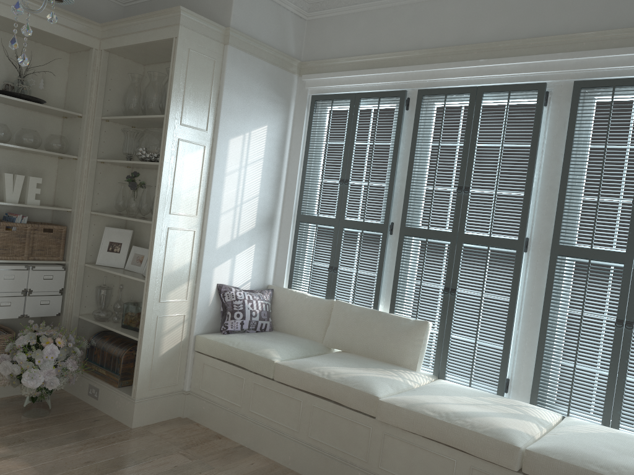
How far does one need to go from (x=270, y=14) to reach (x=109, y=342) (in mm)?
2745

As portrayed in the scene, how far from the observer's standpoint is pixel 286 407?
135 inches

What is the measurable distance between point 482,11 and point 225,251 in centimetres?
244

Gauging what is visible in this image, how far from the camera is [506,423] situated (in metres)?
2.74

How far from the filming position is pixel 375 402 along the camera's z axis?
3.04 m

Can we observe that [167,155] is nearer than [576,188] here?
No

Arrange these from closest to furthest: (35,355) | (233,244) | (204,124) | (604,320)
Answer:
(604,320) < (35,355) < (204,124) < (233,244)

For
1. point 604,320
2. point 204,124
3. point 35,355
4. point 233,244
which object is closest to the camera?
point 604,320

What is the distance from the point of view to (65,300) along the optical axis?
423 centimetres

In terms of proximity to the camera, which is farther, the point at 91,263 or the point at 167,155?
the point at 91,263

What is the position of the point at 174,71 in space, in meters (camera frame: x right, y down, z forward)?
(-0.94, -1.10, 3.62)

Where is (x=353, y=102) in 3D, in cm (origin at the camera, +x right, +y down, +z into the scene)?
(27, -103, 417)

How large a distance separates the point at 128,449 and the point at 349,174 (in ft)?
7.87

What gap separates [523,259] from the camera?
135 inches

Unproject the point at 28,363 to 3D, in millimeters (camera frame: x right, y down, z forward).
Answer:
(-1819, 797, 3458)

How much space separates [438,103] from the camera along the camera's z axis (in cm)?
383

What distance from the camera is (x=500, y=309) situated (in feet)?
11.2

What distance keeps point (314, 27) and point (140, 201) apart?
198cm

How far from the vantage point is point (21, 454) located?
313 cm

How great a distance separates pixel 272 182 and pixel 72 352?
1.93 meters

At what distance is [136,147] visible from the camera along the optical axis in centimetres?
394

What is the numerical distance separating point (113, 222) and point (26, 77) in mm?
1263
